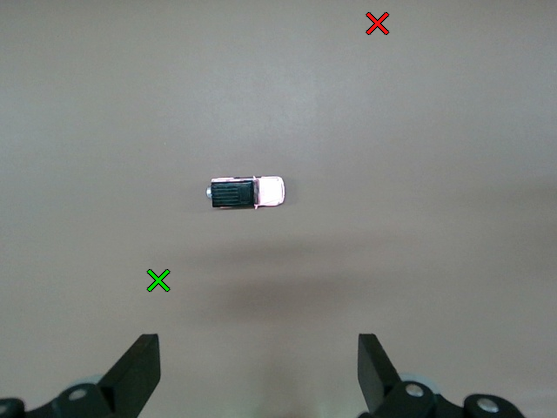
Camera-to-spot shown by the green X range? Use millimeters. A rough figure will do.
632
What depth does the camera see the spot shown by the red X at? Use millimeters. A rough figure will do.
558
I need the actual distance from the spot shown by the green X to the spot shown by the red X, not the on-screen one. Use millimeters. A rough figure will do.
595
